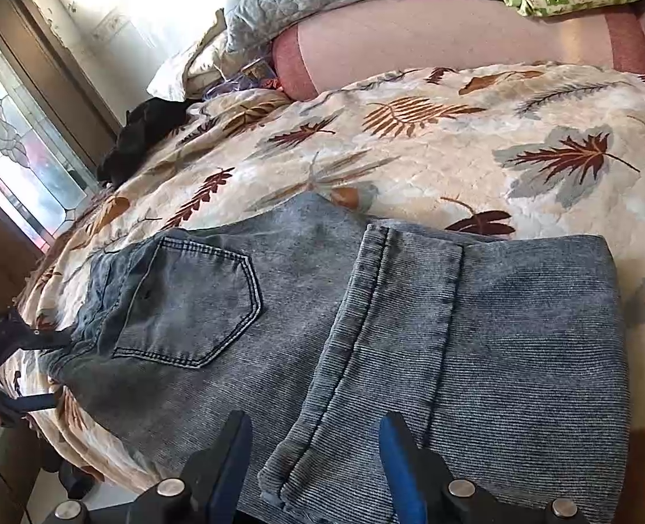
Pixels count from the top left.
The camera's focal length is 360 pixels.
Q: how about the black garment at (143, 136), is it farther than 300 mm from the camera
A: yep
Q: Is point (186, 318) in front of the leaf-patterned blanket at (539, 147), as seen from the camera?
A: yep
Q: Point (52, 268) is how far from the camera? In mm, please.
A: Around 588 mm.
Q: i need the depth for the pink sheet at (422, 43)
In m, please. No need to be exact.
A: Its depth is about 0.57 m.
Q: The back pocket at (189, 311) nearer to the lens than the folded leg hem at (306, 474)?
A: nope
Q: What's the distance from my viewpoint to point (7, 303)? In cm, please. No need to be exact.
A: Estimated at 86 cm.
